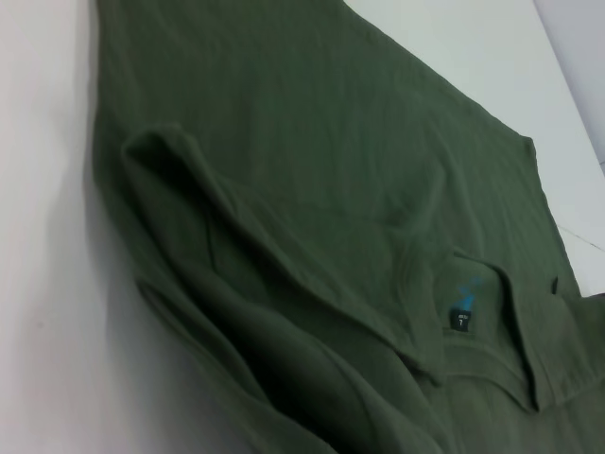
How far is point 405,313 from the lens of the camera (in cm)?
33.7

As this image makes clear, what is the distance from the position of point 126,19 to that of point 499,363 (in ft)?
1.007

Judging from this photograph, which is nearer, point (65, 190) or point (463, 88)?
point (65, 190)

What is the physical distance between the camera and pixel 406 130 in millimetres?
446

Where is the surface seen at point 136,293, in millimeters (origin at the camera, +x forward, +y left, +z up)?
(226, 62, -24)

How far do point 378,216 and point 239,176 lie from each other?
4.36 inches

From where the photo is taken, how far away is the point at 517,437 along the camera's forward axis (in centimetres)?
37.0

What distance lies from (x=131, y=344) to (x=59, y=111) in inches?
3.90

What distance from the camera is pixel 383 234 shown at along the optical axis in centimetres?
35.9

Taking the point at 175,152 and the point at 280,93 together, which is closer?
the point at 175,152

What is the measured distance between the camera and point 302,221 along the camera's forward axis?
1.014 ft

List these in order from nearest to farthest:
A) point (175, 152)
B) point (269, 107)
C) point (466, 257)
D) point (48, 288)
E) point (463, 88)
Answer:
point (48, 288) → point (175, 152) → point (269, 107) → point (466, 257) → point (463, 88)

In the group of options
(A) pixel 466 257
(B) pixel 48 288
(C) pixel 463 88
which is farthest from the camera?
(C) pixel 463 88

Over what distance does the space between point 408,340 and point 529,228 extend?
27.7 cm

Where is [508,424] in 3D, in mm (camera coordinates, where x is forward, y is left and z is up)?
(368, -134, -122)

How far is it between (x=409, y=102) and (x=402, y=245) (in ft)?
0.505

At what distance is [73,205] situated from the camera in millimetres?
222

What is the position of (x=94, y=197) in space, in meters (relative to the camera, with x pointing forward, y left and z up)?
(0.230, 0.080, 0.014)

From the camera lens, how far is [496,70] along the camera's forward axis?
0.688 metres

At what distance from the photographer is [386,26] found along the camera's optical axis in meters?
0.507

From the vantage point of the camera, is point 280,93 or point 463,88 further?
point 463,88

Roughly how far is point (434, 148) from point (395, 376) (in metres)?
0.231

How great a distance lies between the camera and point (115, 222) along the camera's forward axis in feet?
0.749
